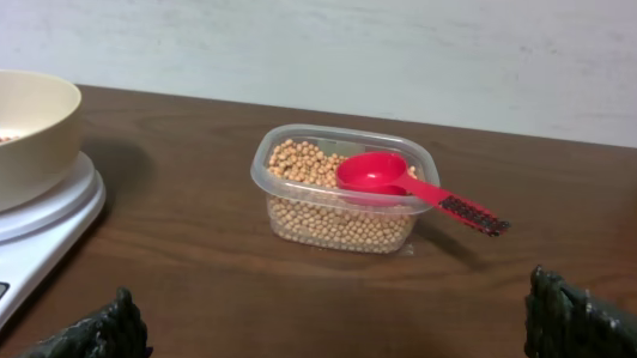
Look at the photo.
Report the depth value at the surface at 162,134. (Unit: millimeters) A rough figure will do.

Roughly 497 millimetres

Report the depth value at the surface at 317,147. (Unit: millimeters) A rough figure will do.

Roughly 390 millimetres

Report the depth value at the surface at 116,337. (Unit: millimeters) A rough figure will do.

Roughly 89 millimetres

